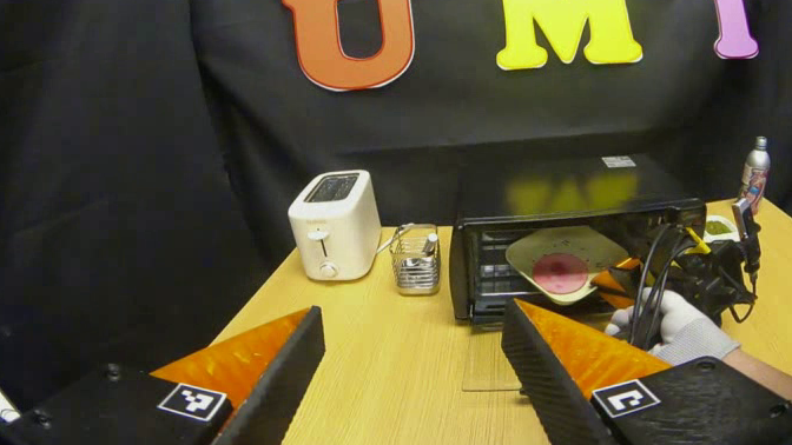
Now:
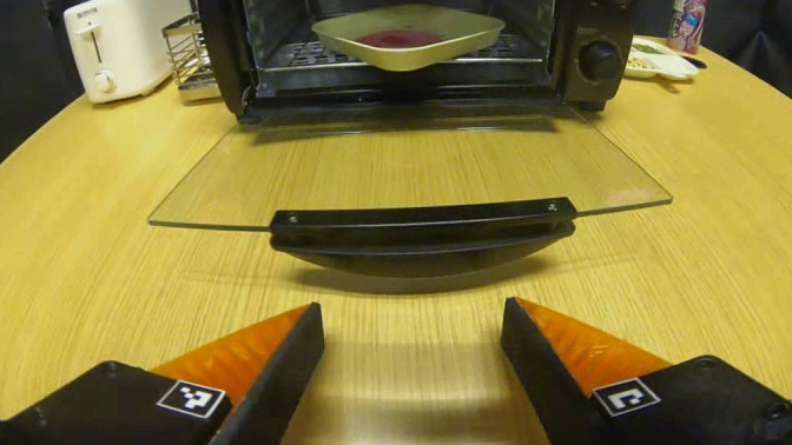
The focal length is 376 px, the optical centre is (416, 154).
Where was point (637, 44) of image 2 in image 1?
[711, 222]
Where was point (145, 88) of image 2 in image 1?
[359, 275]
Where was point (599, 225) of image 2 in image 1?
hidden
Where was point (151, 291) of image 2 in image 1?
[444, 425]
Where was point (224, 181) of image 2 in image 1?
[466, 362]
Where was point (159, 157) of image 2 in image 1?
[407, 341]
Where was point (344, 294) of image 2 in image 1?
hidden
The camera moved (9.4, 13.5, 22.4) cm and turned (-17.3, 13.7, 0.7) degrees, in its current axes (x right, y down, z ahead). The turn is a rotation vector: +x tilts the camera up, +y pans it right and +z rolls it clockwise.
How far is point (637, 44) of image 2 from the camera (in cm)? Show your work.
Match in image 1: (711, 222)
Lens distortion: too large to triangulate
Estimated depth ≈ 45.2 cm
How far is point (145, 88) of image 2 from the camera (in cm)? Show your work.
Match in image 1: (359, 275)
Lens distortion: too large to triangulate
Estimated depth ≈ 36.4 cm
